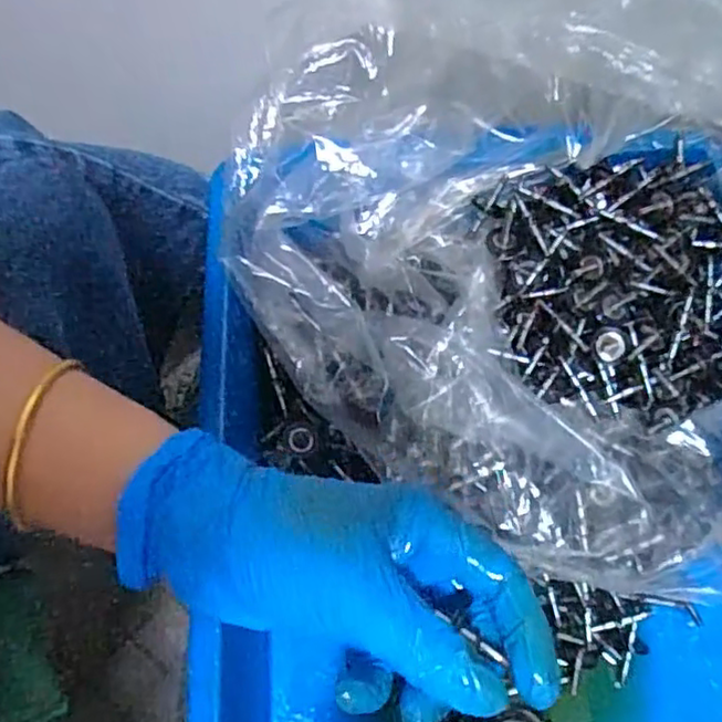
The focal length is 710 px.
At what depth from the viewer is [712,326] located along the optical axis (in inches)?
16.83

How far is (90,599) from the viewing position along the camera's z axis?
2.212 feet

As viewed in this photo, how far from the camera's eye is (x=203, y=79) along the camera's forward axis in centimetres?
51.1

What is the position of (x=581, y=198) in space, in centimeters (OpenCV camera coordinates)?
(14.1, -10.4, 43.8)

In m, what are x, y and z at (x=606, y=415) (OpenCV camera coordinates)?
(0.157, 0.034, 0.436)

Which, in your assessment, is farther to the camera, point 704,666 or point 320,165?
point 704,666

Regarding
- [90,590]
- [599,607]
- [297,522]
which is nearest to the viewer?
[297,522]

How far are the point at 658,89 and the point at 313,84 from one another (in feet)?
0.741

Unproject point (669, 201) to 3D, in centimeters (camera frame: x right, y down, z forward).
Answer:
(19.3, -9.9, 42.2)

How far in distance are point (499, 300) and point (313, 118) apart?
6.45 inches

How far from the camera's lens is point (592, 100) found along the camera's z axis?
17.91 inches

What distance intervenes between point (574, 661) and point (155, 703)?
1.327ft

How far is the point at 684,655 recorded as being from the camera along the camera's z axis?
462 millimetres

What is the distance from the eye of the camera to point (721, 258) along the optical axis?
42.3 cm

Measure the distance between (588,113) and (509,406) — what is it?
208 mm

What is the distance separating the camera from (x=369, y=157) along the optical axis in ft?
1.409

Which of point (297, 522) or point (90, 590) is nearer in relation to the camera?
point (297, 522)

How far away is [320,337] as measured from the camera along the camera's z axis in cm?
43.2

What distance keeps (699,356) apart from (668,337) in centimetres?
2.6

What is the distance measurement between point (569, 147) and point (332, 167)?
16.3cm

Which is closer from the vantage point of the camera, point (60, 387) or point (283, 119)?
point (60, 387)

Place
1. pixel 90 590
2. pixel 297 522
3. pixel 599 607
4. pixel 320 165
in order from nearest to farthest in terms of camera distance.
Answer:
pixel 297 522, pixel 320 165, pixel 599 607, pixel 90 590

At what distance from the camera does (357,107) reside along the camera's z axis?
0.432m
